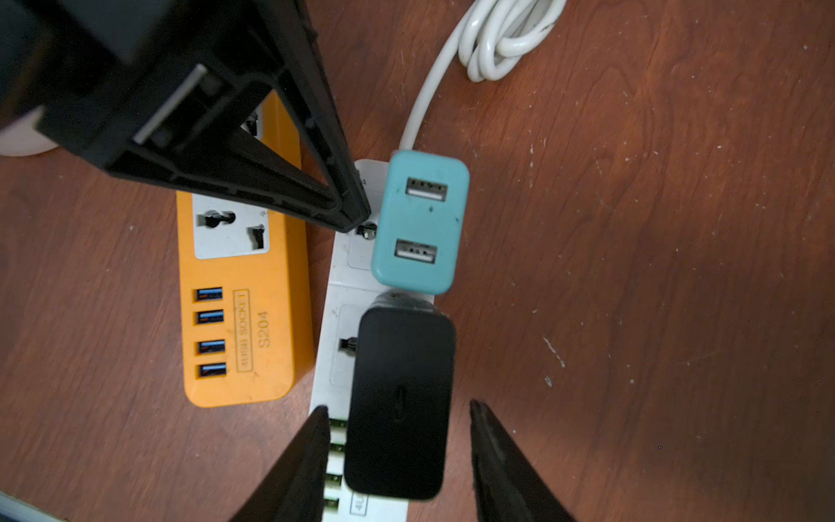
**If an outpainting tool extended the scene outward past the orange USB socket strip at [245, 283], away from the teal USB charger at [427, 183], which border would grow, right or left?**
left

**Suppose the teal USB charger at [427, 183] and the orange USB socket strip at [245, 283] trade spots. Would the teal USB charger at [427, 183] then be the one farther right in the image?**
no

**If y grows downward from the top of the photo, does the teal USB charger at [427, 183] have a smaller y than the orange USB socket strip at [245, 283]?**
yes

